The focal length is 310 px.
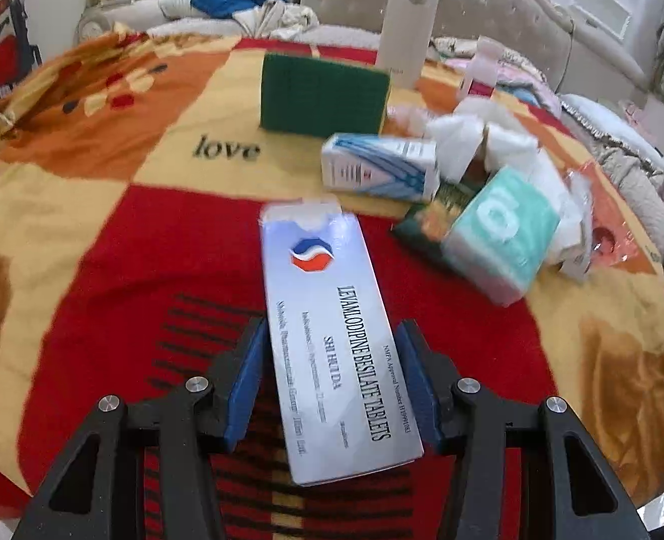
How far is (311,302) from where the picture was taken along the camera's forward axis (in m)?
0.118

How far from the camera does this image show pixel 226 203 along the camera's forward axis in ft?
0.583

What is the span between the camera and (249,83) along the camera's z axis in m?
0.293

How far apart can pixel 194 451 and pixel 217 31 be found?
1.405m

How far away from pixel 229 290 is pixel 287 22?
1299 millimetres

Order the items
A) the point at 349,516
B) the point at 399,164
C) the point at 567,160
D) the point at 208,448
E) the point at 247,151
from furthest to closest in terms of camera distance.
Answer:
the point at 567,160 → the point at 247,151 → the point at 399,164 → the point at 349,516 → the point at 208,448

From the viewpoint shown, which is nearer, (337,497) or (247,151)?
(337,497)

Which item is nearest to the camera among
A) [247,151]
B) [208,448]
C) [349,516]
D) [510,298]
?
[208,448]

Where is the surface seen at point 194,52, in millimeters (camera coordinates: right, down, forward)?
(-218, -339, 364)

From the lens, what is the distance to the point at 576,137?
0.433 metres

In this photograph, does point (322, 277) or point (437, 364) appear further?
point (322, 277)

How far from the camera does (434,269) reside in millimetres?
164

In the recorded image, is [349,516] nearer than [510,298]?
Yes

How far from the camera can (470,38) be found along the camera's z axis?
108.7 cm

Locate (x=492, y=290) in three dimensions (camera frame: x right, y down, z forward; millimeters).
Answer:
(85, 12, 148)

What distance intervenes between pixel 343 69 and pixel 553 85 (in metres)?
1.808

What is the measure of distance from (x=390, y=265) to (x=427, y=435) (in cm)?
10.0

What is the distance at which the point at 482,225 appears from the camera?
0.143 metres

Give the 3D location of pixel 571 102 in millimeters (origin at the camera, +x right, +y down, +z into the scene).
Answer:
(1305, -880, 1117)

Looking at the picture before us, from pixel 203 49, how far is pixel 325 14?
1.210m

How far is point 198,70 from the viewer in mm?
308

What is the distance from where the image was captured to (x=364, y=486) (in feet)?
0.315
